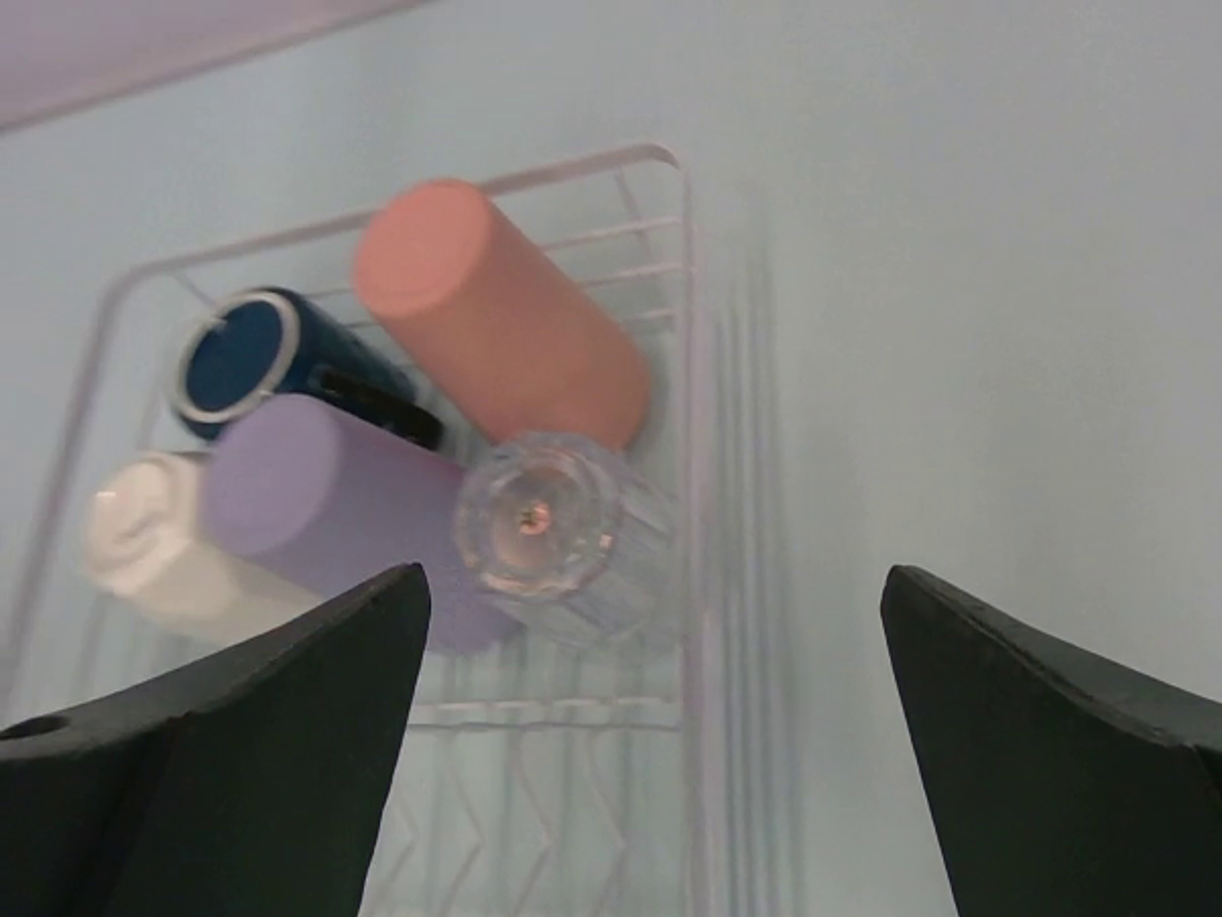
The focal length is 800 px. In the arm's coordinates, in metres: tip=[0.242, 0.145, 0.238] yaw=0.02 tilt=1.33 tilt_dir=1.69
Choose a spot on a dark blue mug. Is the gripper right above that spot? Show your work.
Dark blue mug: pixel (269, 344)
Going straight down, the gripper lands at: (849, 727)
Offset right in the picture: about -0.225 m
Offset up in the picture: about 0.166 m
Picture right, in the arm's axes = (cos(yaw), sin(yaw)) = (cos(0.02), sin(0.02)) = (1.000, 0.020)
Picture up, in the arm's axes = (-sin(yaw), cos(yaw)) = (-0.020, 1.000)
Move = offset right * picture right + offset up * picture up = -0.225 * (1.000, 0.020) + 0.166 * (-0.020, 1.000) = (-0.228, 0.162) m
Goal = tip + move = (0.242, 0.145) + (-0.228, 0.162) = (0.014, 0.307) m
Length of the move = sqrt((-0.228)^2 + 0.162^2) = 0.280 m
Lined up (within 0.02 m)? 0.280 >= 0.02, so no
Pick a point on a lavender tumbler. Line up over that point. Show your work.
Lavender tumbler: pixel (318, 497)
Going straight down, the gripper lands at: (849, 727)
Offset right in the picture: about -0.139 m
Offset up in the picture: about 0.060 m
Picture right, in the arm's axes = (cos(yaw), sin(yaw)) = (cos(0.02), sin(0.02)) = (1.000, 0.020)
Picture up, in the arm's axes = (-sin(yaw), cos(yaw)) = (-0.020, 1.000)
Move = offset right * picture right + offset up * picture up = -0.139 * (1.000, 0.020) + 0.060 * (-0.020, 1.000) = (-0.140, 0.057) m
Goal = tip + move = (0.242, 0.145) + (-0.140, 0.057) = (0.102, 0.202) m
Length of the move = sqrt((-0.140)^2 + 0.057^2) = 0.151 m
Lined up already (within 0.02 m)? 0.151 >= 0.02, so no
